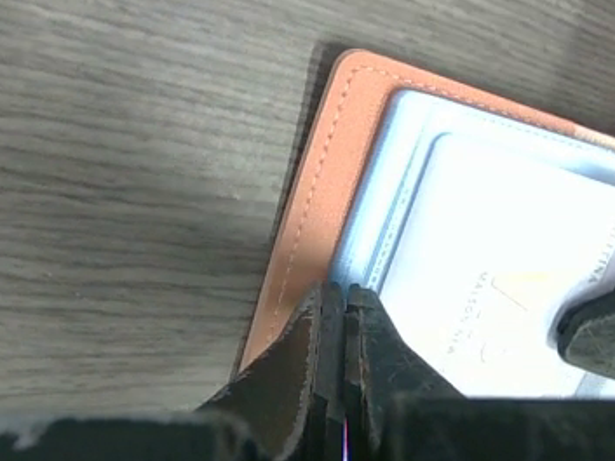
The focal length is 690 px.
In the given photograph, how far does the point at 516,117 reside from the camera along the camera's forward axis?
0.159 meters

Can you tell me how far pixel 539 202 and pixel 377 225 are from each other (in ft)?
0.129

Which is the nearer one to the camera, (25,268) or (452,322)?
(25,268)

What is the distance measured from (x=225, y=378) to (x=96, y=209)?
1.89 inches

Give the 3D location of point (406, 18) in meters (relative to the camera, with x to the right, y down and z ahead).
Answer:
(0.021, -0.046, 0.145)

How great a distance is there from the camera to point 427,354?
0.161 meters

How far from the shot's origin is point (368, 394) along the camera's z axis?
0.280ft

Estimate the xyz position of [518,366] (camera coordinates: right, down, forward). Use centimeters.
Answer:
(5.3, 3.4, 17.0)

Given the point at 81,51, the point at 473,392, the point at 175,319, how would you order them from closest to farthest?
the point at 81,51
the point at 175,319
the point at 473,392

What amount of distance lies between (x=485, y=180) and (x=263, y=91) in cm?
5.2

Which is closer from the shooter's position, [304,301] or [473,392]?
[304,301]

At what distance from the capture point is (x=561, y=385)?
177 mm

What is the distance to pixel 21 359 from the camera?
0.129m

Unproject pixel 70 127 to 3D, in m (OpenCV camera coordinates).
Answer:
(-0.041, -0.018, 0.121)

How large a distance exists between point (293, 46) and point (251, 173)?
0.027m

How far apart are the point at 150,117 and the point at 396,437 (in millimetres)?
101

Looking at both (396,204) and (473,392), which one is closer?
(396,204)

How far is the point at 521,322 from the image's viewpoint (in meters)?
0.164

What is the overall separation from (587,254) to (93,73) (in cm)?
11.8

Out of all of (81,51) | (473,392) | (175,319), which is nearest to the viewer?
(81,51)

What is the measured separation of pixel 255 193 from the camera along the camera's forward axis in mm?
141

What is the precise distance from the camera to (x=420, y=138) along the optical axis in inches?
5.65

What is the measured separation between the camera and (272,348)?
0.347 feet
